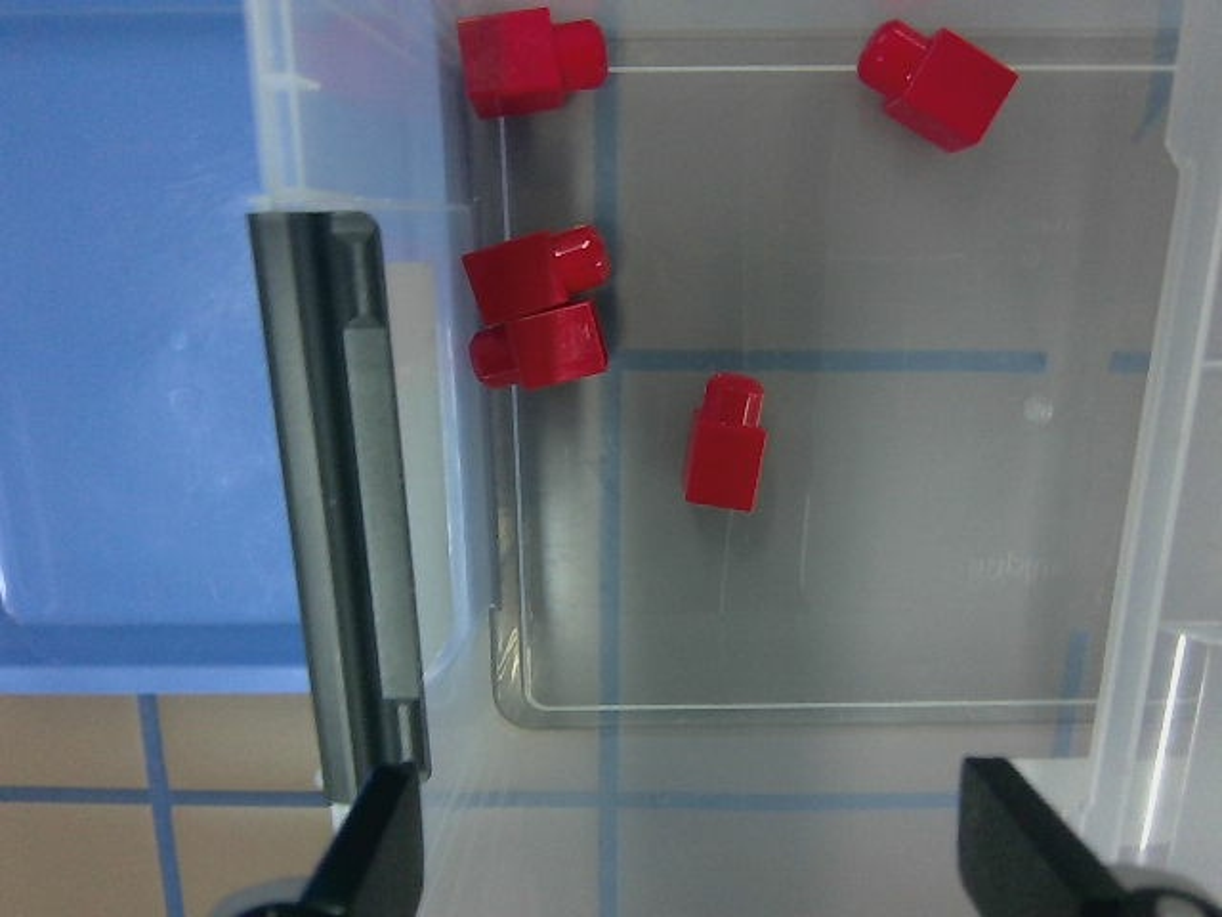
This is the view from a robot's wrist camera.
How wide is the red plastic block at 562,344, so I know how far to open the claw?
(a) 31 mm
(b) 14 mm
a
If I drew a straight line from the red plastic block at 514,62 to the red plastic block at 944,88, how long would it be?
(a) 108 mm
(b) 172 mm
b
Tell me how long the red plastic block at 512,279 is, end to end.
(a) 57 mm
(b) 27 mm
a
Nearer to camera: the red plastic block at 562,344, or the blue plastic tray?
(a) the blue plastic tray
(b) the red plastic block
b
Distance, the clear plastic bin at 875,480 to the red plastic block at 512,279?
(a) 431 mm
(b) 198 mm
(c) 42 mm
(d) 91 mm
b
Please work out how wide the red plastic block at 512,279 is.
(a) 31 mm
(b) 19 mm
a
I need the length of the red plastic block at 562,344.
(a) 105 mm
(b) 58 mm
b
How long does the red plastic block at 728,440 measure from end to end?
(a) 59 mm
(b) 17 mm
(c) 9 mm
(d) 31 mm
a
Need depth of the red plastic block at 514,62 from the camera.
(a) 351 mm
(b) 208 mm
a
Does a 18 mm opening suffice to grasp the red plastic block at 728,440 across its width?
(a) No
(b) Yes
a
